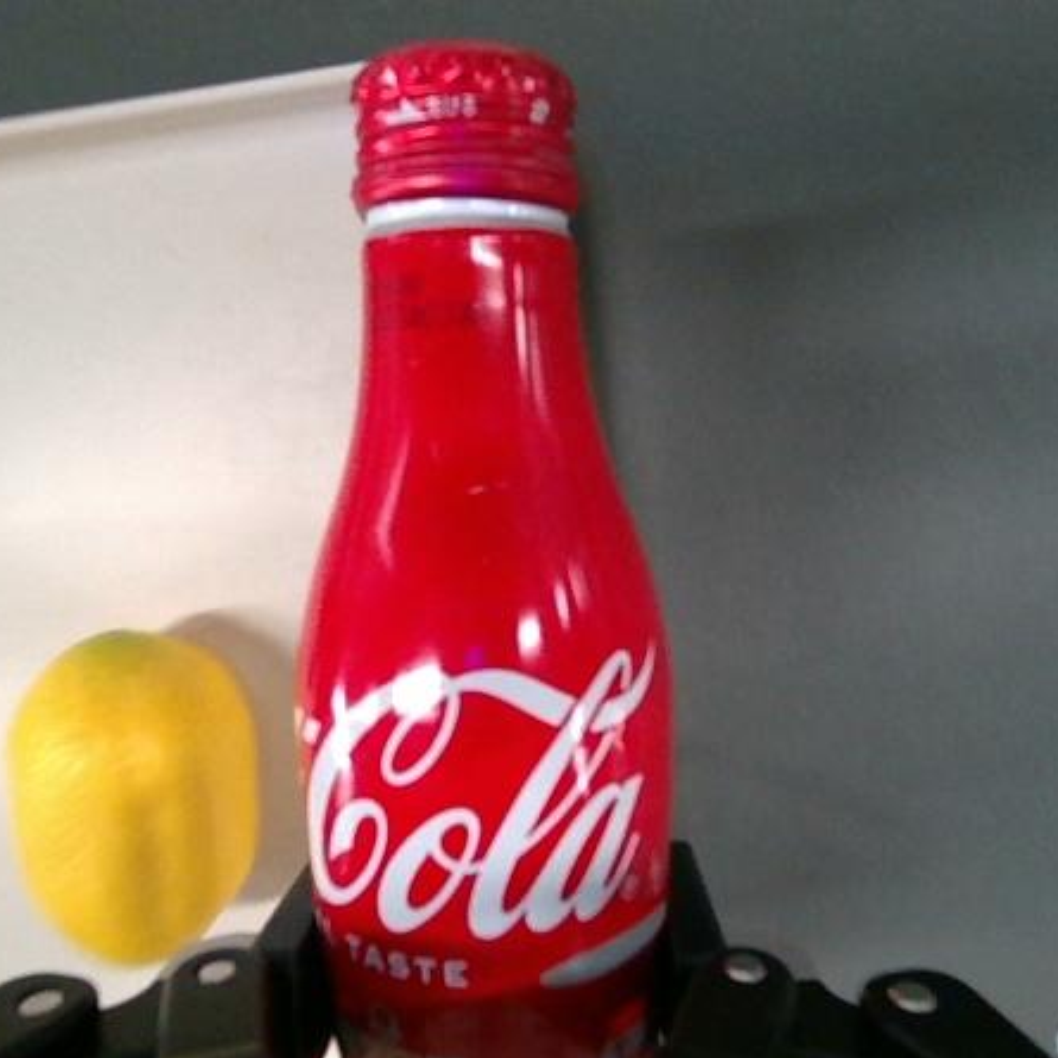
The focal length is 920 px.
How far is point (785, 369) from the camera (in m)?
0.225
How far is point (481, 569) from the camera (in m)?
0.102
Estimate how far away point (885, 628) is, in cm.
23.7
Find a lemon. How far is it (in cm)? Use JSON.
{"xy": [131, 792], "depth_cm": 19.1}
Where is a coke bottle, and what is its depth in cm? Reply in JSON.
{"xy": [486, 690], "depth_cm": 10.0}
